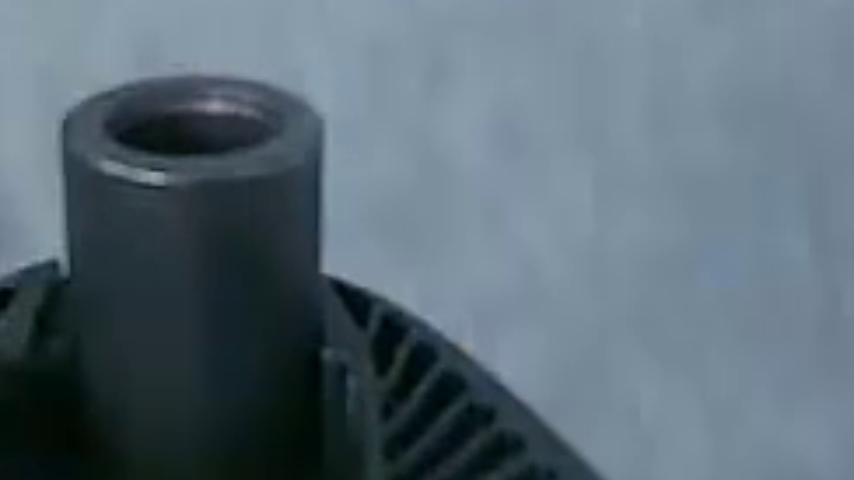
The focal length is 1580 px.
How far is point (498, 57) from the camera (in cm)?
45.2
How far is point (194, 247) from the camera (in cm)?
11.8
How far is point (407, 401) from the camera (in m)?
0.114
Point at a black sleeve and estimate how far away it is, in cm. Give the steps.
Position in the image: (194, 240)
Opposite edges: (75, 339), (323, 339)
Size in pixels = 323 - 75 = 248 px
True size: about 1.9 cm
Depth = focal length * true size / size in pixels = 1580 * 1.9 / 248 = 12.1 cm
